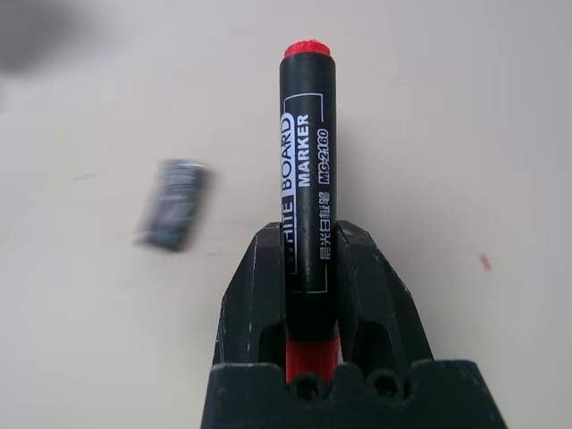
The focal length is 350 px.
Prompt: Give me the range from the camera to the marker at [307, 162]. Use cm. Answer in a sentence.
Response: The marker at [307, 162] is at a depth of 11.3 cm.

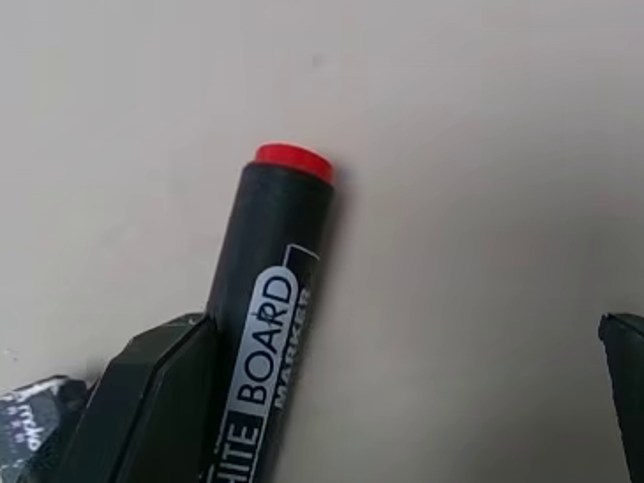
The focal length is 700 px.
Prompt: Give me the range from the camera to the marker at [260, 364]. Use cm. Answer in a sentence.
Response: The marker at [260, 364] is at a depth of 12.3 cm.

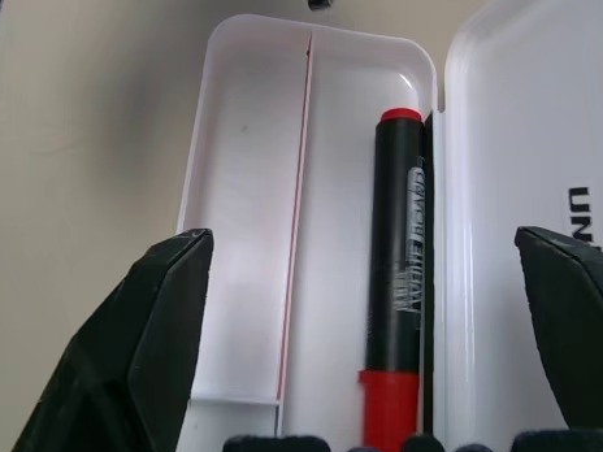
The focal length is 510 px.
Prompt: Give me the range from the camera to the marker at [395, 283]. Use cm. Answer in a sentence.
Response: The marker at [395, 283] is at a depth of 16.3 cm.

